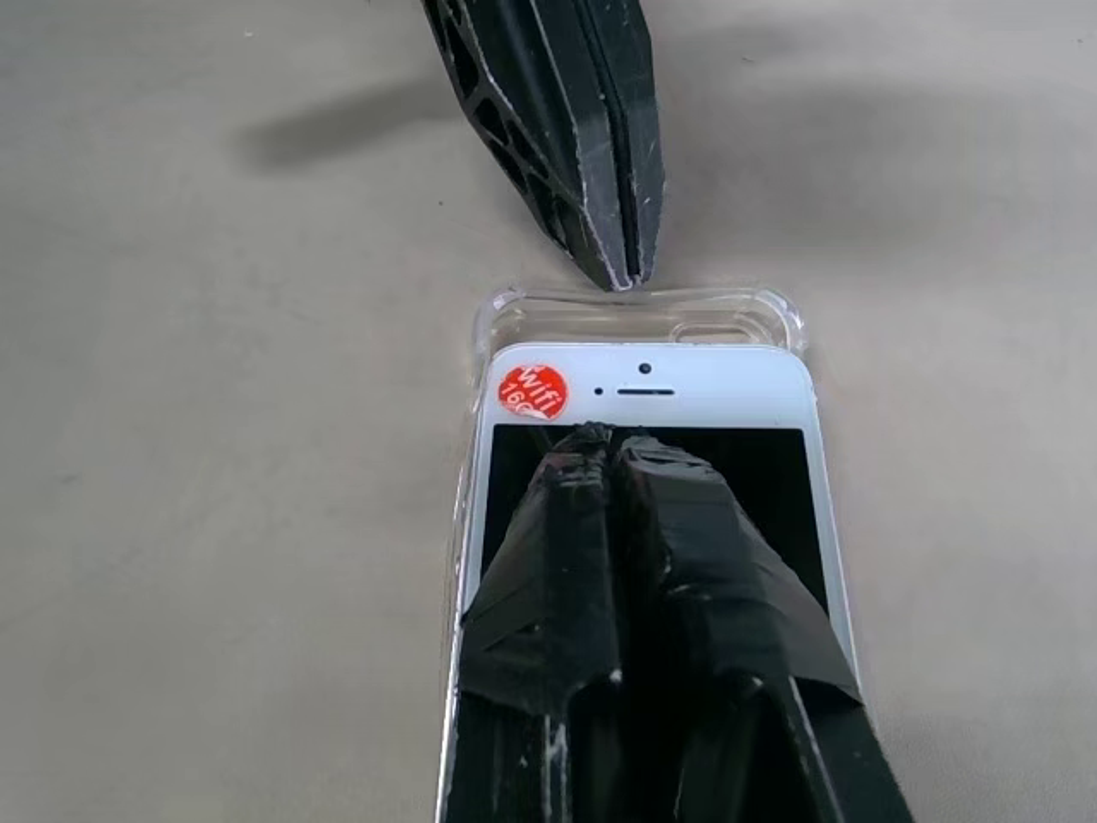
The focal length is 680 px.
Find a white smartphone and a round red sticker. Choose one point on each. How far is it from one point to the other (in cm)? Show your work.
White smartphone: at (732, 403), depth: about 11.4 cm
Round red sticker: at (532, 390), depth: about 11.4 cm
Gap across the image: about 3.4 cm
Depth gap = 11.4 - 11.4 = 0.0 cm
Distance = sqrt(gap across the image^2 + depth gap^2) = sqrt(3.4^2 + 0.0^2) = 3.4 cm
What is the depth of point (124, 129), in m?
0.14
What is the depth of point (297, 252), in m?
0.13
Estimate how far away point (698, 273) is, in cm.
12.8
